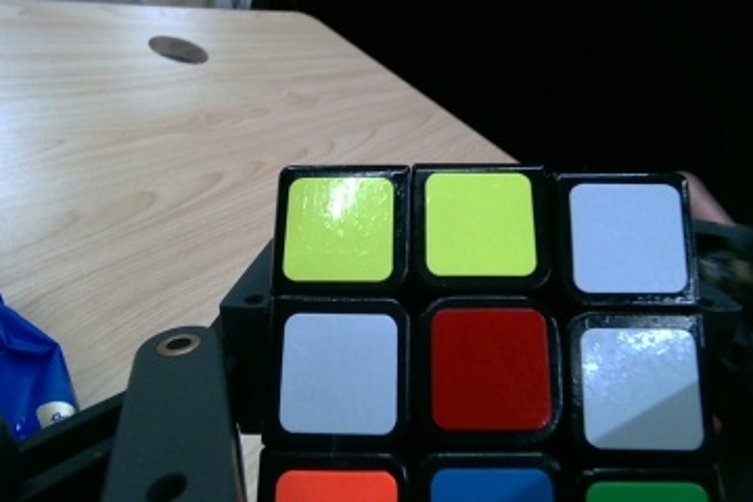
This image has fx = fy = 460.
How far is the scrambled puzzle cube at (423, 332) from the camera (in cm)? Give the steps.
Actual size ≈ 6.7 cm
Edge pixels: (270, 332), (701, 332)
Size in pixels = 701 − 270 = 431 px
Depth = focal length × actual size / size in pixels = 460 × 6.7 / 431 = 7.2 cm
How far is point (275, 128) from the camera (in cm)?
38.0
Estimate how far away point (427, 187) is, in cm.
7.6
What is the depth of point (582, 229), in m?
0.07
